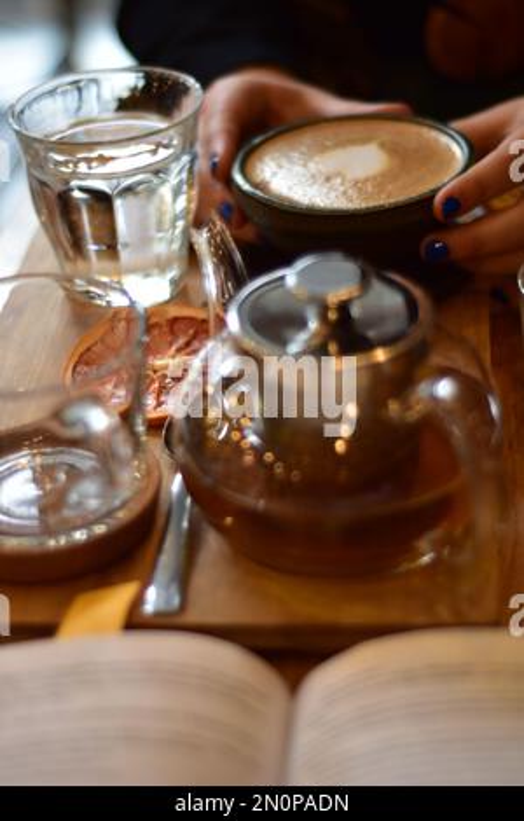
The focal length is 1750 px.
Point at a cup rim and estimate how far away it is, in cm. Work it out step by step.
Pixel: (344, 212)
Edges: (231, 177), (472, 151)
Size in pixels = √((472 - 231)² + (177 - 151)²) = 242 px
Physical size ≈ 10.9 cm
Distance from the camera = focal length × physical size / size in pixels = 1750 × 10.9 / 242 = 78.8 cm
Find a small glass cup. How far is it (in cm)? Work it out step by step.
Pixel: (114, 173)
Edges: (95, 72), (142, 304)
Size in pixels = √((142 - 95)² + (304 - 72)²) = 237 px
Physical size ≈ 10.8 cm
Distance from the camera = focal length × physical size / size in pixels = 1750 × 10.8 / 237 = 79.7 cm
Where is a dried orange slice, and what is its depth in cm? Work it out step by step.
Pixel: (159, 355)
Edges: (67, 383), (208, 329)
Size in pixels = √((208 - 67)² + (383 - 329)²) = 151 px
Physical size ≈ 6.6 cm
Distance from the camera = focal length × physical size / size in pixels = 1750 × 6.6 / 151 = 76.5 cm
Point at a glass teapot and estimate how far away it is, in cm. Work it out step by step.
Pixel: (341, 425)
Edges: (222, 331), (491, 540)
Size in pixels = √((491 - 222)² + (540 - 331)²) = 341 px
Physical size ≈ 12.4 cm
Distance from the camera = focal length × physical size / size in pixels = 1750 × 12.4 / 341 = 63.6 cm
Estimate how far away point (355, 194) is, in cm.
77.3
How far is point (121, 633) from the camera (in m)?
0.633
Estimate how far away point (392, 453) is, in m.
0.642
